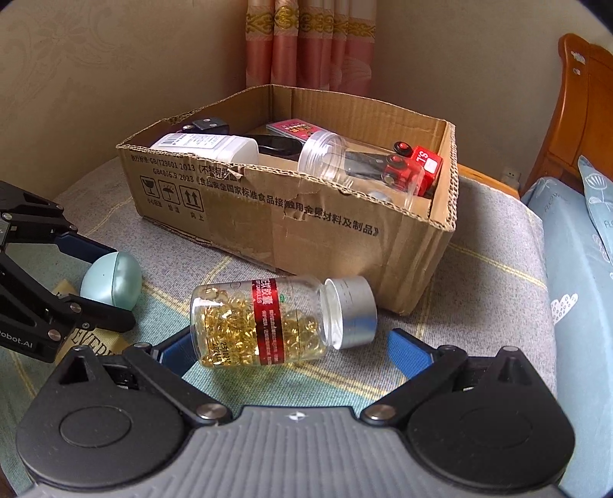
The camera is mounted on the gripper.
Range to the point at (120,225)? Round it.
24 centimeters
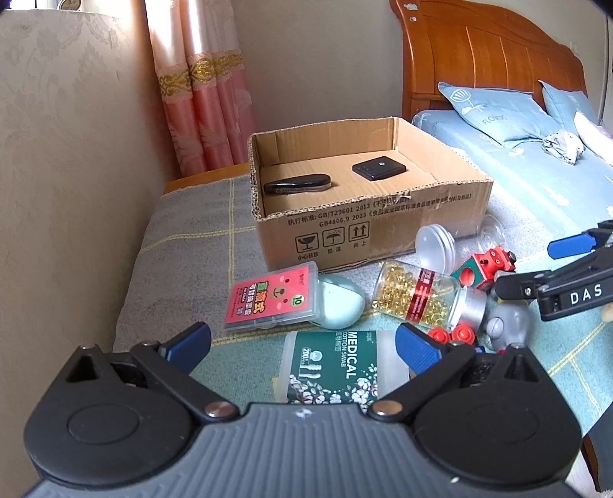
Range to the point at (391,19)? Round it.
91 centimeters
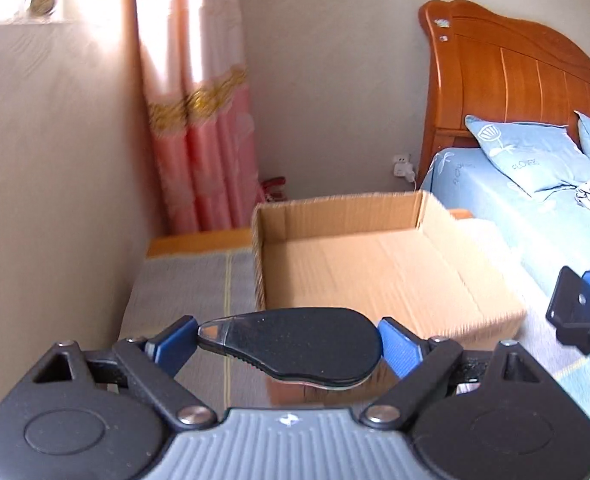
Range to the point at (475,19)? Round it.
91 centimeters
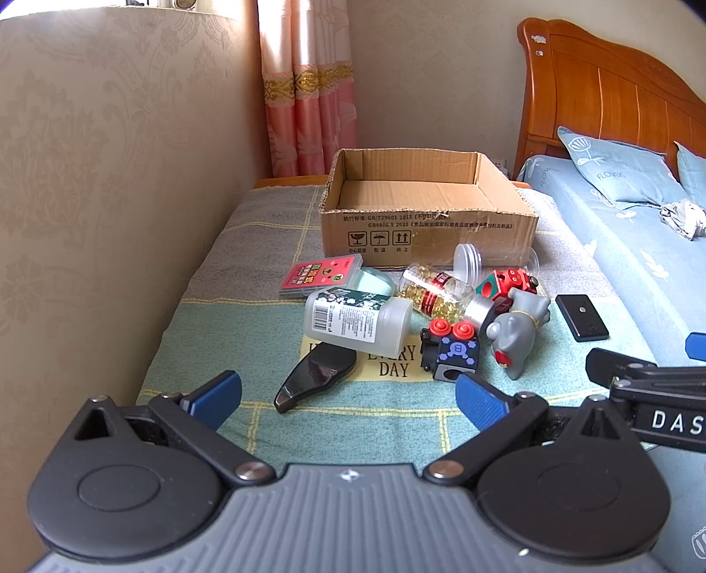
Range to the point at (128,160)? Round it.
27 centimeters
